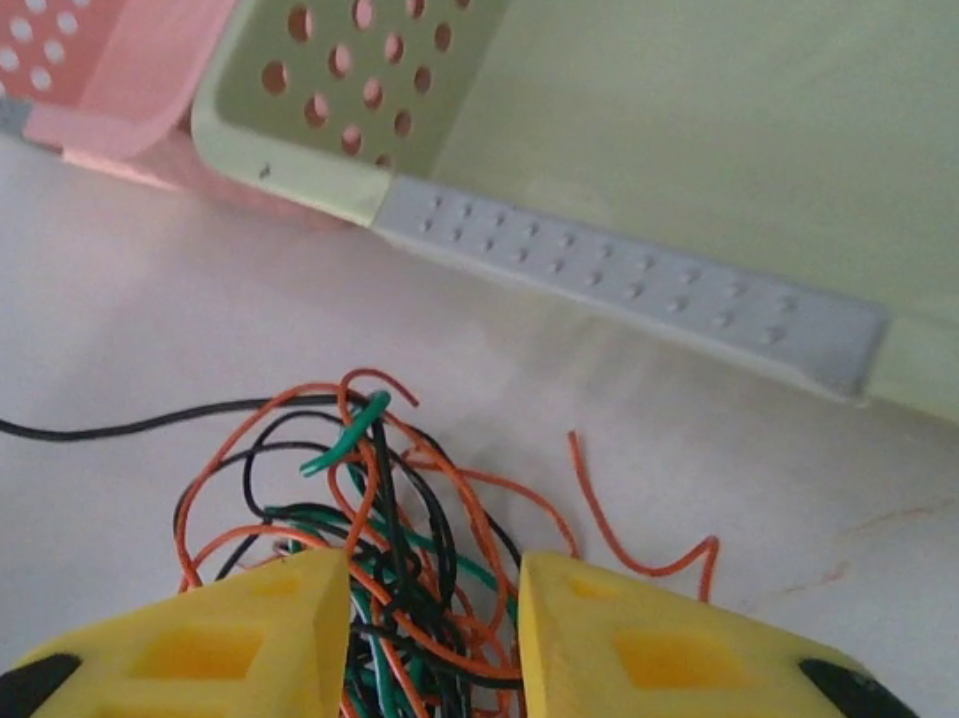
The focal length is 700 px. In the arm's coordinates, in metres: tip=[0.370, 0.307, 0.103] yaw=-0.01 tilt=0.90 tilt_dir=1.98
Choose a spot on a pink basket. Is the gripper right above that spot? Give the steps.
Pink basket: at (80, 16)
Spot straight below the gripper: (598, 580)
Gap right in the picture ≈ -0.220 m
Gap up in the picture ≈ 0.248 m
Picture right, in the arm's axes = (cos(yaw), sin(yaw)) = (cos(-0.01), sin(-0.01)) = (1.000, -0.010)
Picture up, in the arm's axes = (-sin(yaw), cos(yaw)) = (0.010, 1.000)
Move = gap right * picture right + gap up * picture up = -0.220 * (1.000, -0.010) + 0.248 * (0.010, 1.000) = (-0.218, 0.250) m
New position = tip + move = (0.370, 0.307) + (-0.218, 0.250) = (0.152, 0.557) m
Length of the move = sqrt((-0.218)^2 + 0.250^2) = 0.332 m
Lined up (within 0.02 m)? 0.332 >= 0.02, so no
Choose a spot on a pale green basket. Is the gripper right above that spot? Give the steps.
Pale green basket: at (733, 99)
Spot straight below the gripper: (598, 580)
Gap right in the picture ≈ 0.046 m
Gap up in the picture ≈ 0.119 m
Picture right, in the arm's axes = (cos(yaw), sin(yaw)) = (cos(-0.01), sin(-0.01)) = (1.000, -0.010)
Picture up, in the arm's axes = (-sin(yaw), cos(yaw)) = (0.010, 1.000)
Move = gap right * picture right + gap up * picture up = 0.046 * (1.000, -0.010) + 0.119 * (0.010, 1.000) = (0.047, 0.119) m
New position = tip + move = (0.370, 0.307) + (0.047, 0.119) = (0.417, 0.426) m
Length of the move = sqrt(0.047^2 + 0.119^2) = 0.128 m
Lined up (within 0.02 m)? 0.128 >= 0.02, so no
